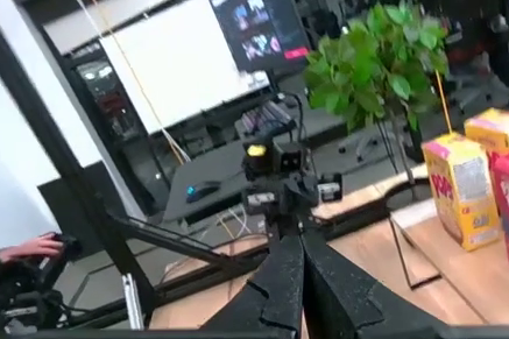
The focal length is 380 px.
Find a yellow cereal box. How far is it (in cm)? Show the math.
Location: (456, 160)
Edge pixels: (450, 134), (475, 247)
Size in the image = √((475 - 450)² + (247 - 134)²) = 116 px
True size ≈ 13.5 cm
Depth = focal length · true size / size in the image = 380 · 13.5 / 116 = 44.2 cm
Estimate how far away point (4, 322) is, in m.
0.691
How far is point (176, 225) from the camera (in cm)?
119.6
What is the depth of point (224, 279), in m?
0.866
